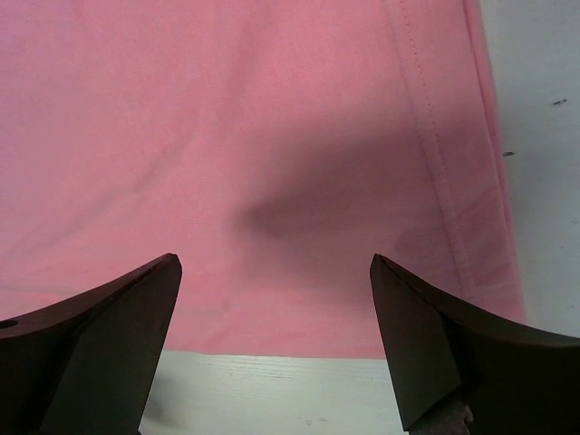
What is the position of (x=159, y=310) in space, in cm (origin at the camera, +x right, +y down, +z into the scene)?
(-4.7, 3.1, 12.6)

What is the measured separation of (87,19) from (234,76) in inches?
2.86

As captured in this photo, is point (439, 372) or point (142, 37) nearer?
point (439, 372)

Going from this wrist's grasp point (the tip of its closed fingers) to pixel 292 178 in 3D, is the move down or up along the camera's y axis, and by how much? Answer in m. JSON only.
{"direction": "up", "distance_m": 0.037}

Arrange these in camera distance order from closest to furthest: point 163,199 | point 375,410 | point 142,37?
point 142,37 → point 163,199 → point 375,410

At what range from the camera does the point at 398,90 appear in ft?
0.428

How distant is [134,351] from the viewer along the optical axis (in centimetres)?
10.6

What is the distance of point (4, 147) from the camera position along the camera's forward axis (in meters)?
0.218

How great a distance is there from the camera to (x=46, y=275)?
288 millimetres

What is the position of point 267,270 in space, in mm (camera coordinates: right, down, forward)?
(-13, 27, 203)

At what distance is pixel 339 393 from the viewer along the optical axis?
0.246 meters

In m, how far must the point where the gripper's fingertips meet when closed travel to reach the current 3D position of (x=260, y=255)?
0.050

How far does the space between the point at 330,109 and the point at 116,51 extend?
0.333ft

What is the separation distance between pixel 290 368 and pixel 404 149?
17.6cm

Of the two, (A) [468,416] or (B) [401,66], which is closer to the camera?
(A) [468,416]

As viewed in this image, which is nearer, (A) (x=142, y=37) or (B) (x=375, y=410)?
(A) (x=142, y=37)

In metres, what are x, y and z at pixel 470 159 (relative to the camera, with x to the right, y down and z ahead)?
(0.069, -0.024, 0.135)

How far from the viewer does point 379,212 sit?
160mm

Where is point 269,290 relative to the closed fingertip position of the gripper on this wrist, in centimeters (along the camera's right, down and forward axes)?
(-0.6, 2.4, 6.2)

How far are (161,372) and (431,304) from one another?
29.4cm

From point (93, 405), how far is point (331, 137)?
0.121 m

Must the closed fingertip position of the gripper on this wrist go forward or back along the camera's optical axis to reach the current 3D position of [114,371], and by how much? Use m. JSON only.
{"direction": "back", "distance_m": 0.056}

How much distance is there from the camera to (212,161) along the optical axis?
17.5cm

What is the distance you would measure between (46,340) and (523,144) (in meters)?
0.152

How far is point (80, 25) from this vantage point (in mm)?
158

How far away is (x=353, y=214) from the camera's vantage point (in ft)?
0.542

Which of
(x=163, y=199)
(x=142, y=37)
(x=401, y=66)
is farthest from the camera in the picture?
(x=163, y=199)
